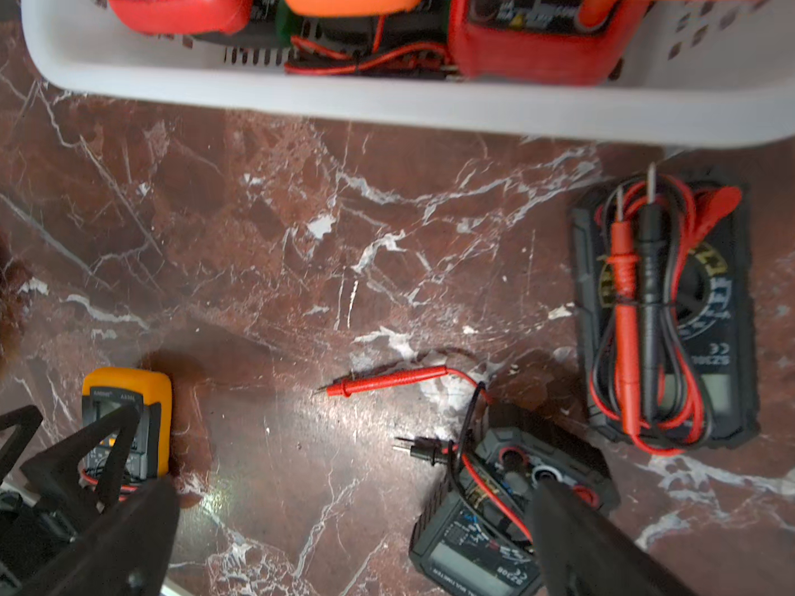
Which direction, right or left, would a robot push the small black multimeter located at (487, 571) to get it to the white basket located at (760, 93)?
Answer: right
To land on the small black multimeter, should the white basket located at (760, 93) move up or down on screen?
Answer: down
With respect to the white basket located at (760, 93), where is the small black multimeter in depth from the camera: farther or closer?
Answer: farther
